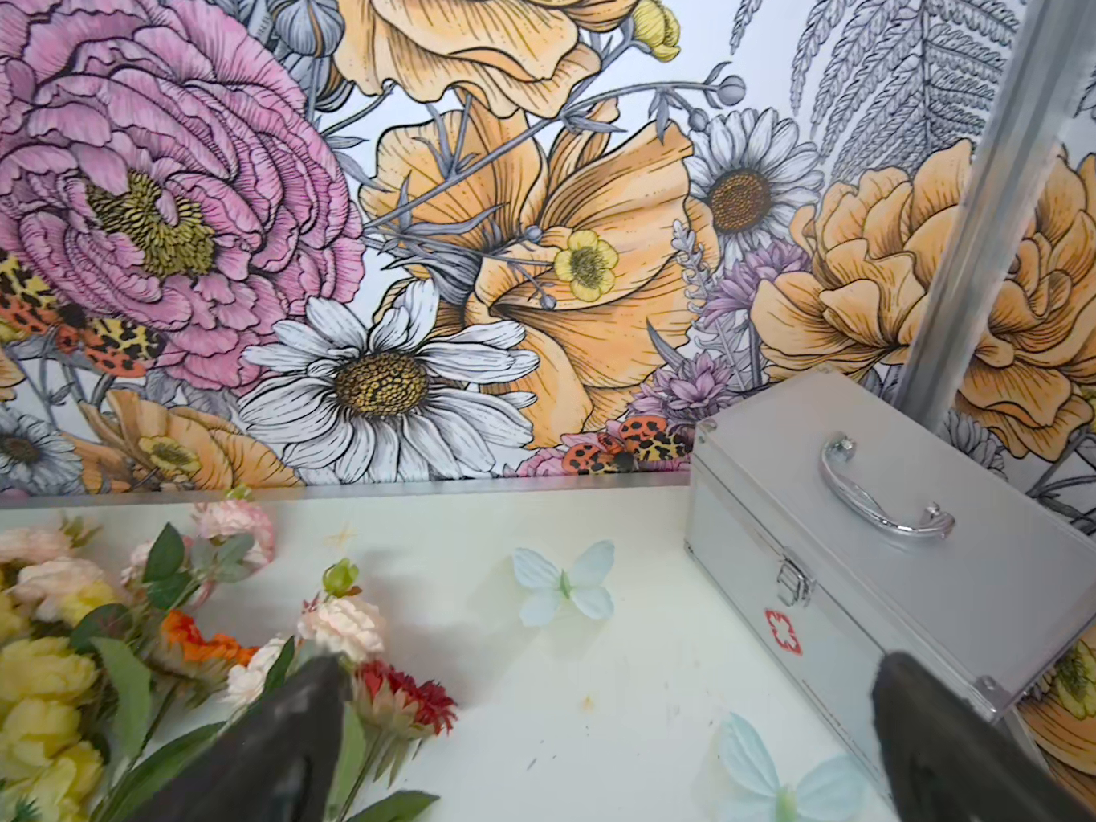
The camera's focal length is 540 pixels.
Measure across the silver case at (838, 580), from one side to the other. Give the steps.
Physical span ≈ 21.1 cm
Edges: (763, 643), (978, 465)
Span in pixels = sqrt((978 - 763)^2 + (643 - 465)^2) = 279 px
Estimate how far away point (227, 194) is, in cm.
46.4
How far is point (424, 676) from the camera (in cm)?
45.9
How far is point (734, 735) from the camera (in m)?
0.420
